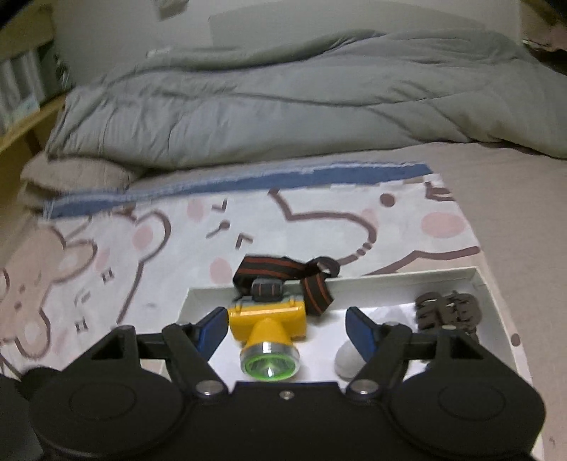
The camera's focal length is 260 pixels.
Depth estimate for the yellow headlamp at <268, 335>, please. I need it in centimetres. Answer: 21.5 cm.
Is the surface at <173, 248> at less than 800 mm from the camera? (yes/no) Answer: Yes.
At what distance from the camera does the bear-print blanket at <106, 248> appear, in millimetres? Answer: 411 mm.
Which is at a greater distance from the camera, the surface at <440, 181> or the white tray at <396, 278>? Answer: The surface at <440, 181>.
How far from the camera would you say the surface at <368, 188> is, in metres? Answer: 0.399 m.
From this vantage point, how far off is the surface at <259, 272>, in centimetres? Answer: 24.8 cm.
